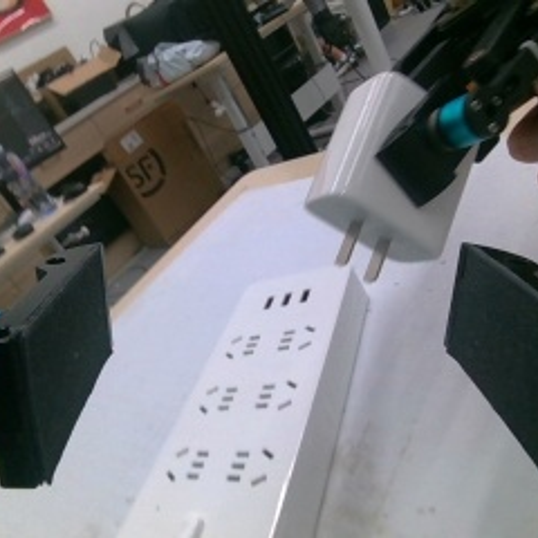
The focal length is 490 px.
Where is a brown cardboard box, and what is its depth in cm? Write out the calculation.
Position in the image: (167, 184)
Opposite edges: (120, 205), (200, 151)
Size in pixels = sqrt((200 - 120)**2 + (205 - 151)**2) = 97 px
Physical size ~ 54.8 cm
Distance from the camera = focal length * physical size / size in pixels = 490 * 54.8 / 97 = 276.8 cm
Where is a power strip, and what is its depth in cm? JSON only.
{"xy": [236, 480], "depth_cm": 22.4}
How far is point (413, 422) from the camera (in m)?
0.24
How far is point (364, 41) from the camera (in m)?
2.05
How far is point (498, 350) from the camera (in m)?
0.09
